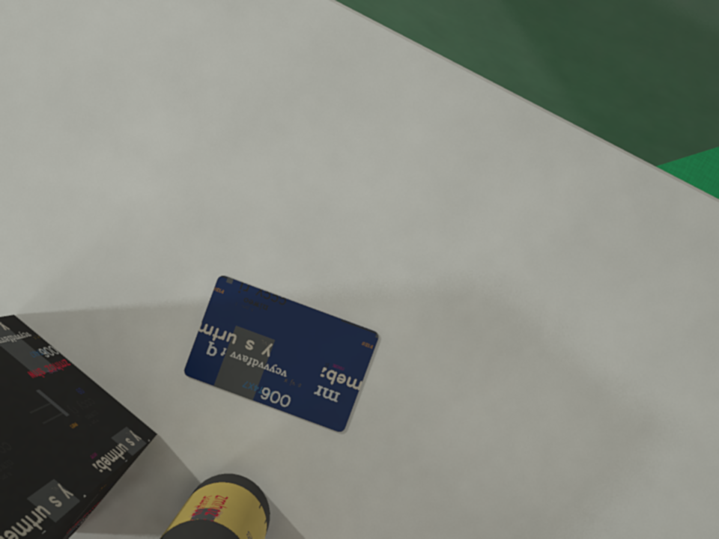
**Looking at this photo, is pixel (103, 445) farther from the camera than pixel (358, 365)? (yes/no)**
no

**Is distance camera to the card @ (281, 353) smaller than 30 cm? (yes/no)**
no

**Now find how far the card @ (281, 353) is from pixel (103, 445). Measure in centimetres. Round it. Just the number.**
9

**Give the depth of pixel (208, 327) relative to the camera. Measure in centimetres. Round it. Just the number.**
36

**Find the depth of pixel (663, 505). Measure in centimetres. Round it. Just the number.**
36

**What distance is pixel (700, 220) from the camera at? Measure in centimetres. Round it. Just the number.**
36

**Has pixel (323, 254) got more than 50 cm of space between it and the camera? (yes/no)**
no

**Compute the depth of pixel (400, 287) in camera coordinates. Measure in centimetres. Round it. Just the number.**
36

